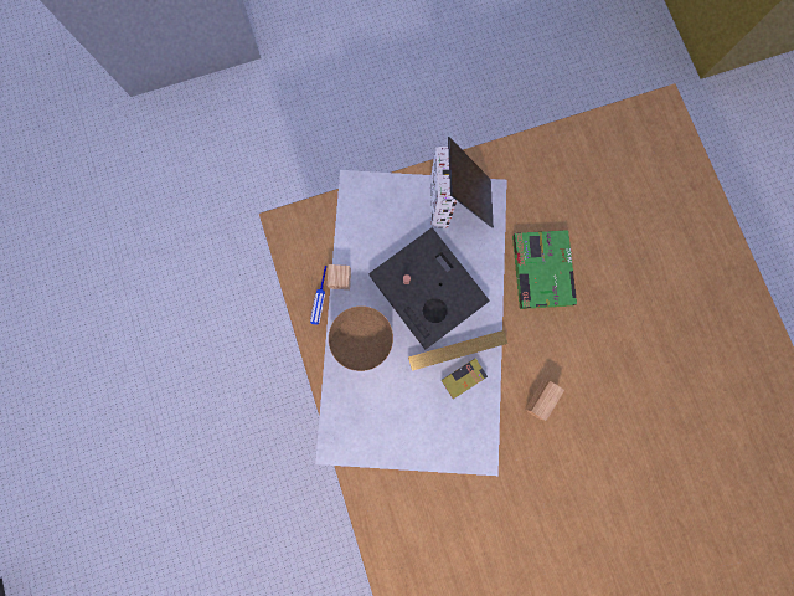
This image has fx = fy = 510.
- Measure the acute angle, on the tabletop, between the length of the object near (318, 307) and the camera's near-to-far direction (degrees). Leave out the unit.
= 9
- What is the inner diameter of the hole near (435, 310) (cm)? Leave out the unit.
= 5.5
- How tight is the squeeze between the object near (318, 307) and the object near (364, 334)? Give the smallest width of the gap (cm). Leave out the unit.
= 4.3
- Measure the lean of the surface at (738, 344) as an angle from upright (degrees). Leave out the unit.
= 90
